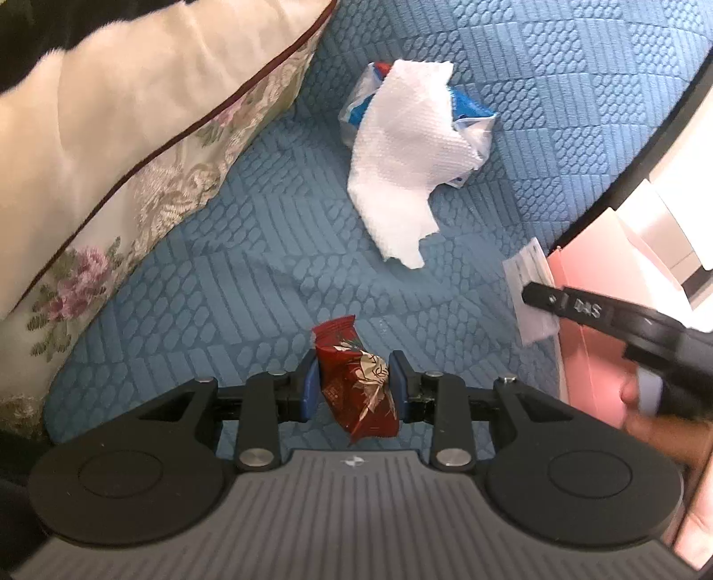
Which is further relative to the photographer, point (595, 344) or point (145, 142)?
point (595, 344)

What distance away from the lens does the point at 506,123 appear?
0.986 ft

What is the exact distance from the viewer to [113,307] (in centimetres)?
15.9

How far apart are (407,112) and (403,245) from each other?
11.8cm

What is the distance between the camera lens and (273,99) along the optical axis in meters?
0.243

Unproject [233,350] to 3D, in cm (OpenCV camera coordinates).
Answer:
(-7.1, 4.0, 18.1)

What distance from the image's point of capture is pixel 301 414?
0.095 m

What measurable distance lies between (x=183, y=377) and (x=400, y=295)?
0.162 metres

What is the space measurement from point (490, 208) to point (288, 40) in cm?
28.4

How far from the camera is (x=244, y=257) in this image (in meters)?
0.215

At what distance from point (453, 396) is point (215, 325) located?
0.147 meters

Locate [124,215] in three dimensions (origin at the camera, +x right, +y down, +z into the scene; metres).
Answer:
(-0.120, -0.034, 0.140)

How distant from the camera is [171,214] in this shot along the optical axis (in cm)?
19.6

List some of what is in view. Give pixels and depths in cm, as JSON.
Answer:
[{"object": "blue cushion", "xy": [232, 276], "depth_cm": 20.4}, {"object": "red snack packet", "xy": [357, 388], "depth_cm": 13.2}]

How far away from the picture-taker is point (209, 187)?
220 mm

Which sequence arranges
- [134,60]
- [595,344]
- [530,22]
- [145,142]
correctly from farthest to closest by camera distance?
[595,344], [530,22], [145,142], [134,60]

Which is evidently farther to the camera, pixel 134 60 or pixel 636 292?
pixel 636 292

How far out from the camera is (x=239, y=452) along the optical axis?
6.1 centimetres
